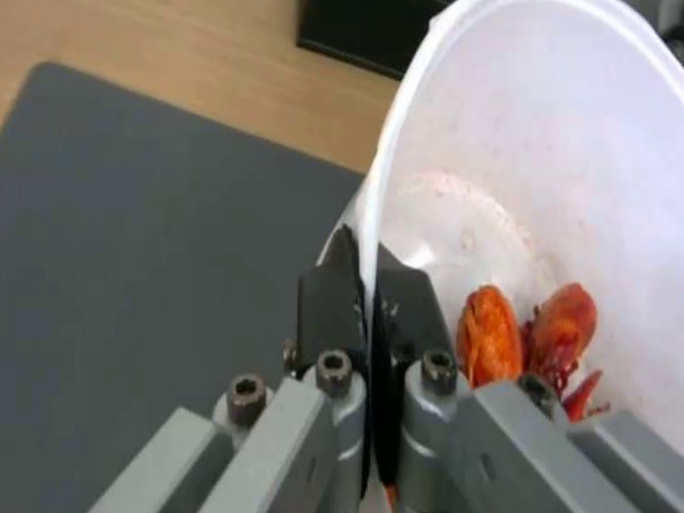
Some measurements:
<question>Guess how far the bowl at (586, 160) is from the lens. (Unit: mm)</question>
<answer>226mm</answer>
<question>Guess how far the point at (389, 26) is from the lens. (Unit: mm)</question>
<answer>479mm</answer>
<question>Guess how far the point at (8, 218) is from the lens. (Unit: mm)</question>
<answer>303mm</answer>
